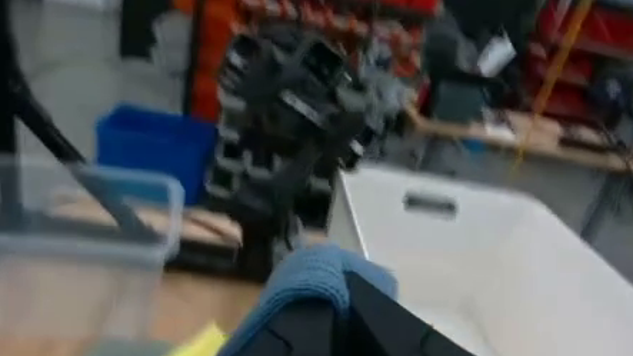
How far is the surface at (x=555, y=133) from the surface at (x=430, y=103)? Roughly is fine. 82 cm
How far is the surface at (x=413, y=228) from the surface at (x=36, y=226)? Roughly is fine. 53 cm
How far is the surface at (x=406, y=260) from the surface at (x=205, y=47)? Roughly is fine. 231 cm
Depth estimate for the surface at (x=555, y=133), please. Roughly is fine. 261 cm
